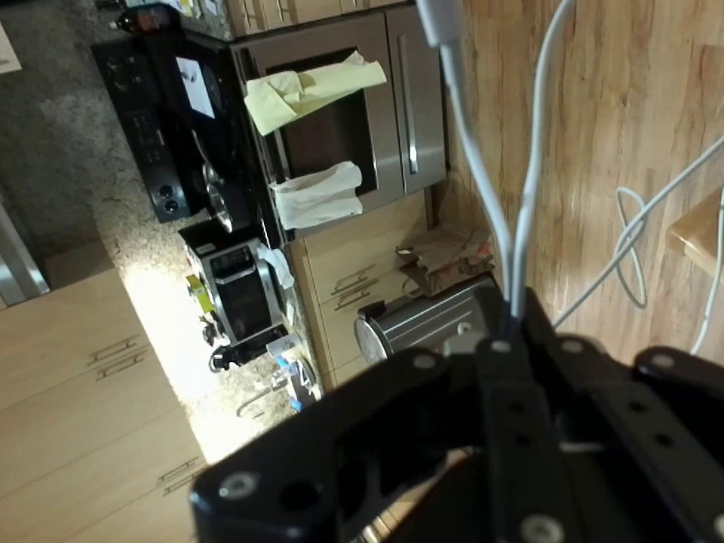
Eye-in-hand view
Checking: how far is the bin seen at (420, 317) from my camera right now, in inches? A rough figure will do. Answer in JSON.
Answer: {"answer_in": 95}
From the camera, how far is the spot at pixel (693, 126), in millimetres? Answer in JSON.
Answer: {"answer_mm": 1487}
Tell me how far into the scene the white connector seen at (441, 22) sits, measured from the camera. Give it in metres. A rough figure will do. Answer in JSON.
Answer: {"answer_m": 0.14}
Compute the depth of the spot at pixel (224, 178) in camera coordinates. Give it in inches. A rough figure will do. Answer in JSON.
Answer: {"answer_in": 85}
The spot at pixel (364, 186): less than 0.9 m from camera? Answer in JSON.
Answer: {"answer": false}
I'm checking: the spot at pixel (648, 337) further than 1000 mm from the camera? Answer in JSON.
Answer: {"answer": true}
